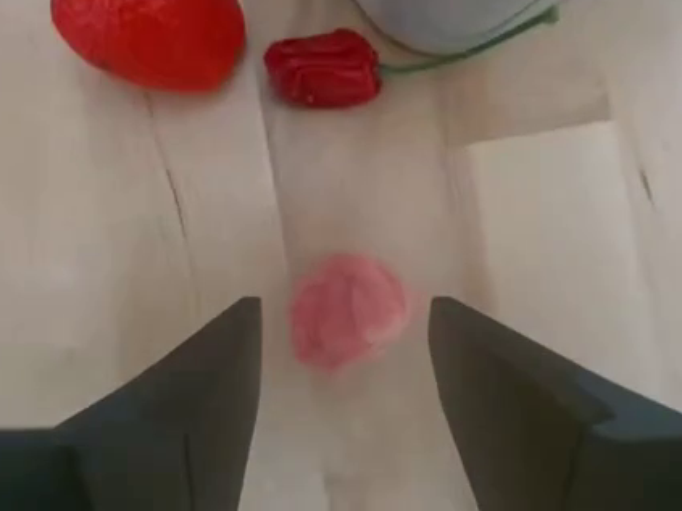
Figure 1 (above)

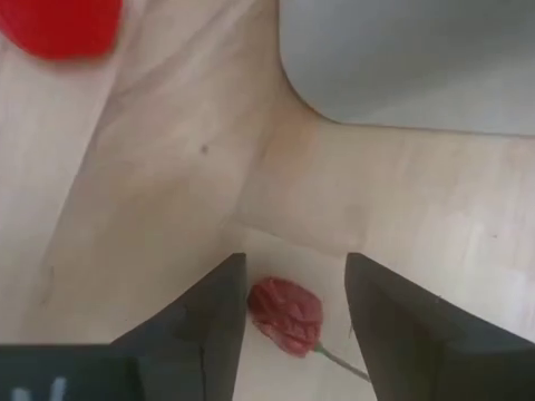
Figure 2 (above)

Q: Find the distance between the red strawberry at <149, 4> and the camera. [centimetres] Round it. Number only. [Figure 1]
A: 11
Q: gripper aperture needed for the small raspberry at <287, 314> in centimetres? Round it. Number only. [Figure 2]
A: 2
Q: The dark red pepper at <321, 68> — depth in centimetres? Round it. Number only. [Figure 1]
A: 13
